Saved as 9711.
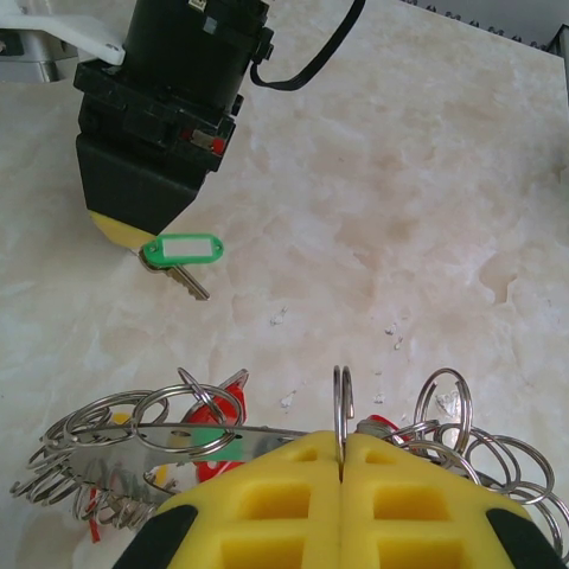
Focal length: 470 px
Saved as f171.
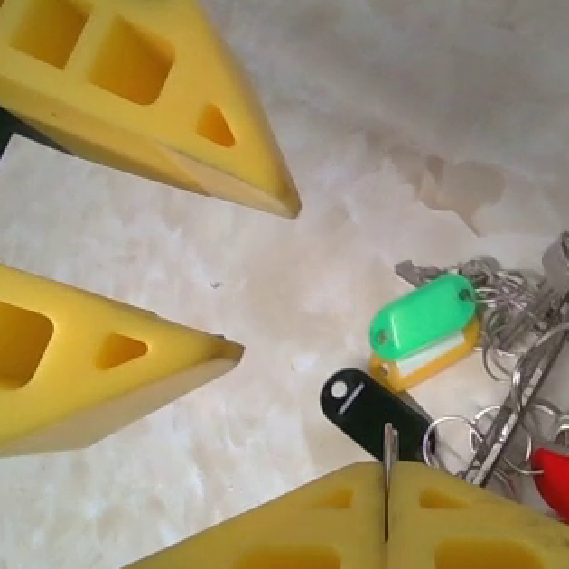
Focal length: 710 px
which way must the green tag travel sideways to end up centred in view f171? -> Left.
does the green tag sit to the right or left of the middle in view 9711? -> Left.
